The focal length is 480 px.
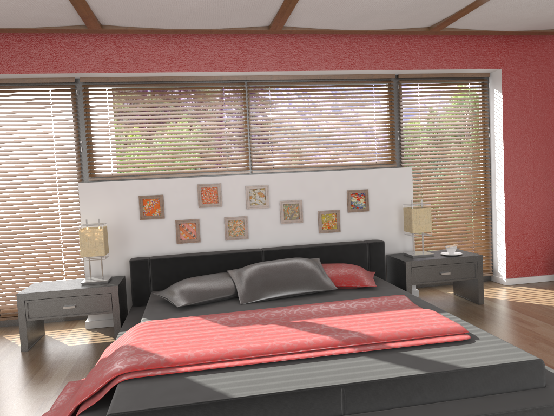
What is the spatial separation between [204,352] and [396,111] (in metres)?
3.28

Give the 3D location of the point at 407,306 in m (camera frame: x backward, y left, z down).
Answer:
(-2.94, -0.80, 0.60)

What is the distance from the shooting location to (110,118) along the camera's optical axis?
4.18 metres

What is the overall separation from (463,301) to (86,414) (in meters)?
3.26

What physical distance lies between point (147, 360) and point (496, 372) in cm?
154

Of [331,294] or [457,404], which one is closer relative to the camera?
[457,404]

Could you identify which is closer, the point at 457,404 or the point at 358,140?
the point at 457,404

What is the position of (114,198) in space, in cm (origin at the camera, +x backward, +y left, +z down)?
(-395, 134, -8)

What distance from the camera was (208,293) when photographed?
131 inches

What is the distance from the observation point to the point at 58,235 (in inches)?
163

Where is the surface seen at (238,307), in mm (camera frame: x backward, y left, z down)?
(-3197, 254, 665)

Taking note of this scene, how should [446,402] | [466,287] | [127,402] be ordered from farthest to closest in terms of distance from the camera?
[466,287] → [446,402] → [127,402]

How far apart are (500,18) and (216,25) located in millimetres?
2258

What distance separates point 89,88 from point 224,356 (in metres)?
2.97

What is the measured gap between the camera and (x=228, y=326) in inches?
106

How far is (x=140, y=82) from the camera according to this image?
4.23 meters

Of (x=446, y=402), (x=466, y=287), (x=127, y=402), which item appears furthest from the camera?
(x=466, y=287)

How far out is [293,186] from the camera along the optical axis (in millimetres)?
4208

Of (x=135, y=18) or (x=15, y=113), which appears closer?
(x=135, y=18)

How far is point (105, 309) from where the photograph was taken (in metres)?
3.56

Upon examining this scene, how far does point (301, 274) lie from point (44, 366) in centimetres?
182

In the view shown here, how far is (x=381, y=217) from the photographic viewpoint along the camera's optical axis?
4.36 m

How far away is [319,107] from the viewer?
15.0ft
